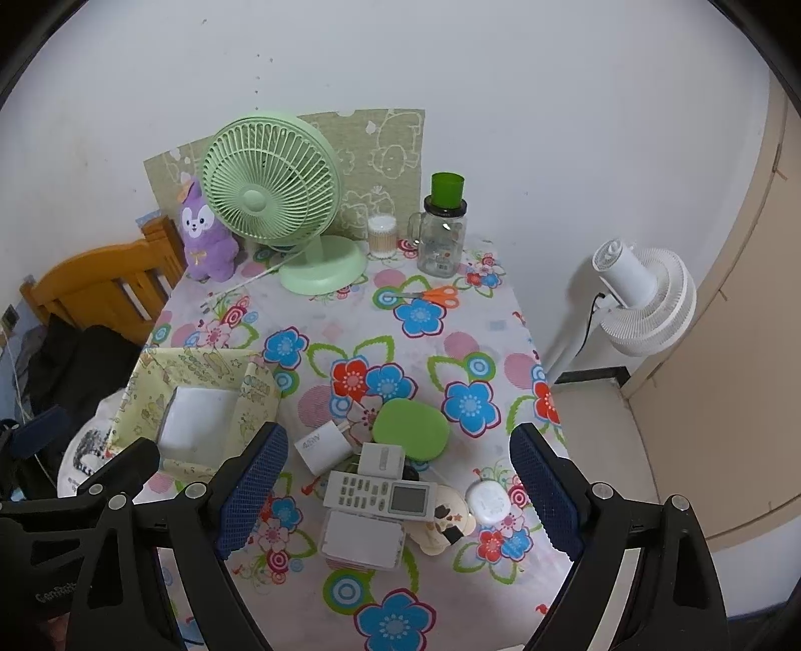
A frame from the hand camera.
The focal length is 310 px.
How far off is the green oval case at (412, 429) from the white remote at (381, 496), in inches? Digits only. 3.7
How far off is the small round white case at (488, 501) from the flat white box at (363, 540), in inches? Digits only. 5.5
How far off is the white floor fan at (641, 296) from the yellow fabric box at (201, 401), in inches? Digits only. 34.1
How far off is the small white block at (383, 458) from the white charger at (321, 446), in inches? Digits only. 2.9
